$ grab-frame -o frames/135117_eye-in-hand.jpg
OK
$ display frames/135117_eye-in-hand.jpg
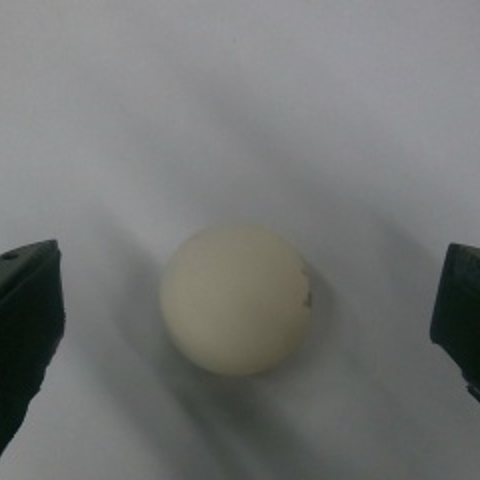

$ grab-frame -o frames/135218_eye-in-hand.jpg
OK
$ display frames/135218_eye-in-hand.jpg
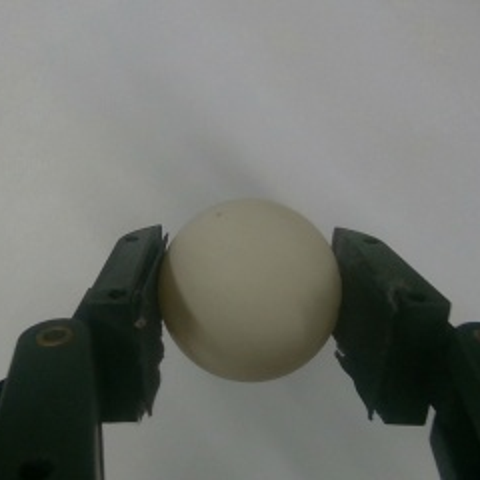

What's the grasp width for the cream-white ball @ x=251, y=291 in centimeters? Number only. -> 3.8
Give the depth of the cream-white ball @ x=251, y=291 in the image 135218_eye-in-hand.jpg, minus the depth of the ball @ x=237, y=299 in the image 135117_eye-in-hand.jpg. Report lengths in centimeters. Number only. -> -2.1
